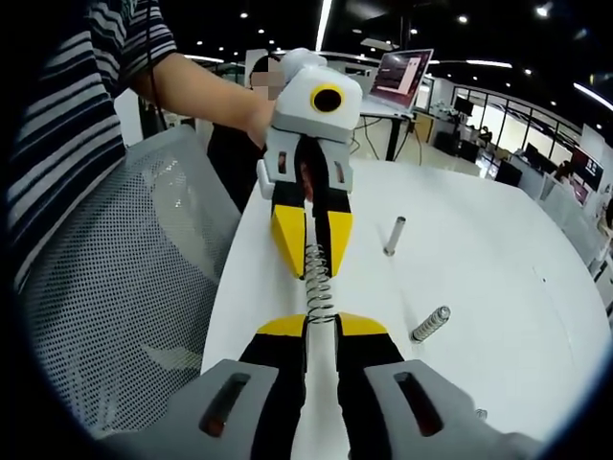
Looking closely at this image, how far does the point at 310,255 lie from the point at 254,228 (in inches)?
7.18

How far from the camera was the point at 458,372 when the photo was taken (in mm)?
127

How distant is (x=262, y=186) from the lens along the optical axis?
0.15 metres

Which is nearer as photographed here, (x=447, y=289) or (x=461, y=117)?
(x=447, y=289)

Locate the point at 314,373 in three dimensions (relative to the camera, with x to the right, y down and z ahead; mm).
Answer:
(0, 128, 143)

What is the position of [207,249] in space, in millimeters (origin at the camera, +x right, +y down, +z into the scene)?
(-141, 30, 238)

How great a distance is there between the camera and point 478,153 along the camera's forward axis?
3294 mm

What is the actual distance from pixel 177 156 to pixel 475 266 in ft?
1.51

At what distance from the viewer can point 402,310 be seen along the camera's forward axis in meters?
0.20

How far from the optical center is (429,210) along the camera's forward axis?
36.5 centimetres

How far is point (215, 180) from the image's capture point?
28.0 centimetres

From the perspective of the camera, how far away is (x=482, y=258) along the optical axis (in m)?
0.26

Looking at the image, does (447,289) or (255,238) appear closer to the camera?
(447,289)

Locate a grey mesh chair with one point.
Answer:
[115, 287]

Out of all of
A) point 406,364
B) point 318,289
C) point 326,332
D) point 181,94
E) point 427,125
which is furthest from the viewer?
point 427,125

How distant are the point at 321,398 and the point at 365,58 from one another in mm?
6027

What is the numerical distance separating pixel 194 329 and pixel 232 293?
6.5 centimetres

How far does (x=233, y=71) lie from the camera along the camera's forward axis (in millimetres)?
3741
